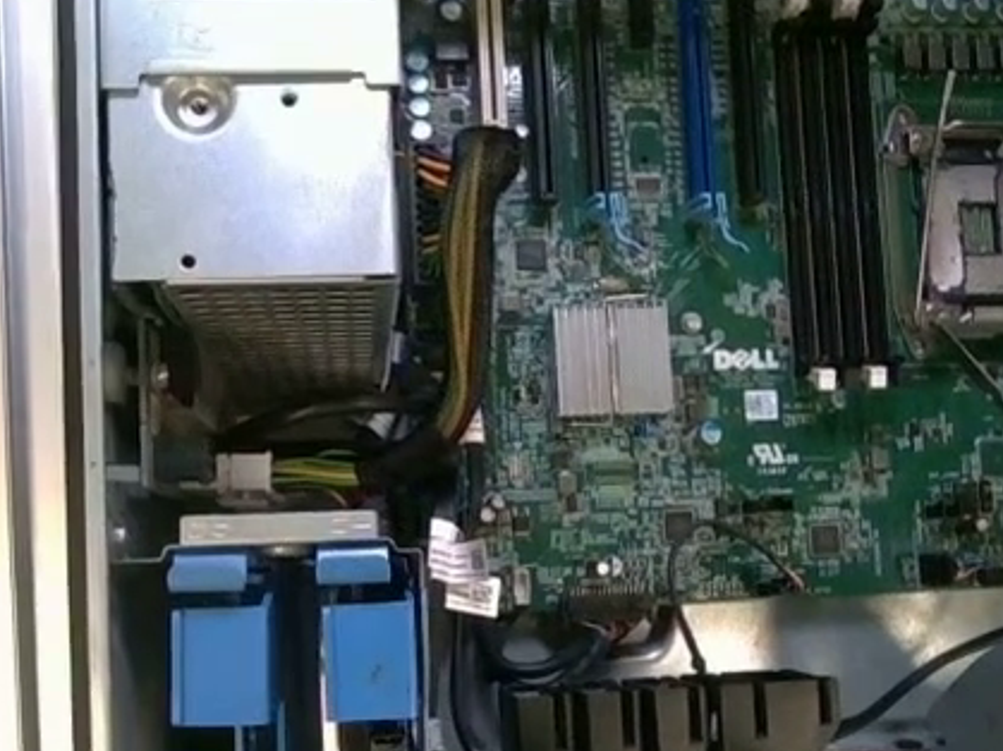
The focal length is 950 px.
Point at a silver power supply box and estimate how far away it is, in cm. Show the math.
Position in the image: (250, 75)
Opposite edges: (112, 172), (397, 169)
Size in pixels = √((397 - 112)² + (172 - 169)²) = 285 px
Real size ≈ 6.2 cm
Depth = focal length × real size / size in pixels = 950 × 6.2 / 285 = 20.7 cm
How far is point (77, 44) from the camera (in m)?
0.200
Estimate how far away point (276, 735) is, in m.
0.243
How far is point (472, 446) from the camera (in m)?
0.298
